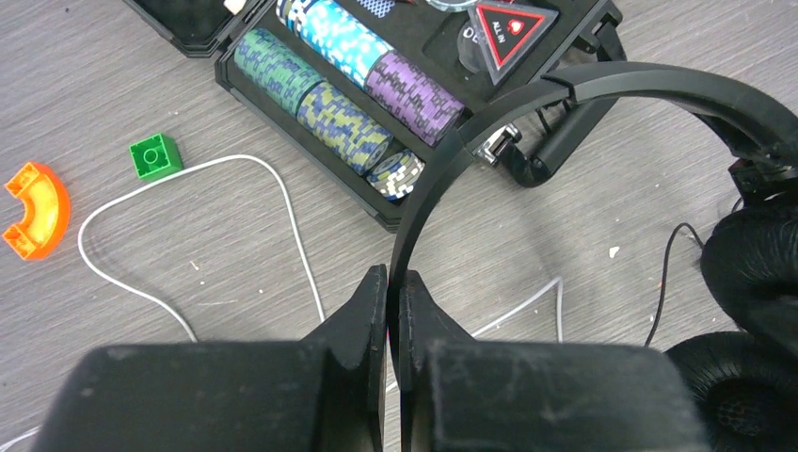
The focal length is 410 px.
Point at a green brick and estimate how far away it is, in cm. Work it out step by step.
Position in the image: (155, 155)
Opposite edges: (149, 137), (162, 176)
Span in the image = √((162 - 149)² + (176 - 137)²) = 41 px
True span ≈ 3.7 cm
Distance = focal length · true span / span in the image = 410 · 3.7 / 41 = 37.0 cm
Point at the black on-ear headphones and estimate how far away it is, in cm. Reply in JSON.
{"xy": [659, 80], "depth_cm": 9.9}
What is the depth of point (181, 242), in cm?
37.1
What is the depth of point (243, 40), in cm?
30.8
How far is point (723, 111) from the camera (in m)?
0.103
